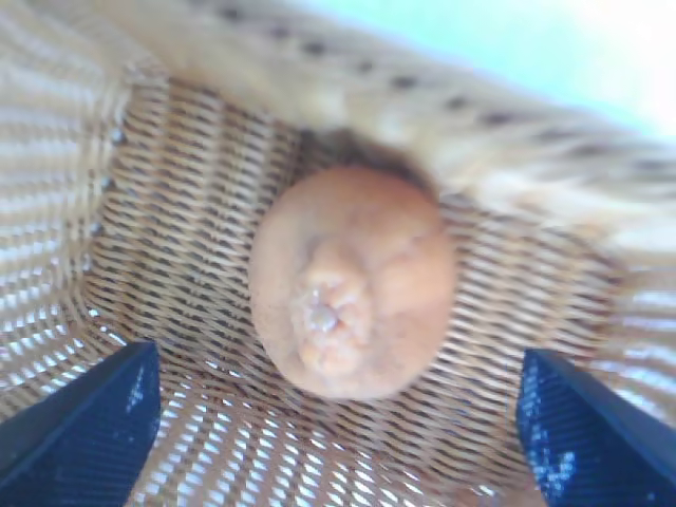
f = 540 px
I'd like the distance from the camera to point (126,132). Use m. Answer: around 0.244 metres
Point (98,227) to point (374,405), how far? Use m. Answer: around 0.155 metres
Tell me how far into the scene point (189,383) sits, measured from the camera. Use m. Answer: around 0.264 metres
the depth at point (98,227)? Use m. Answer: around 0.256 metres
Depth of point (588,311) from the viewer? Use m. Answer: around 0.225 metres
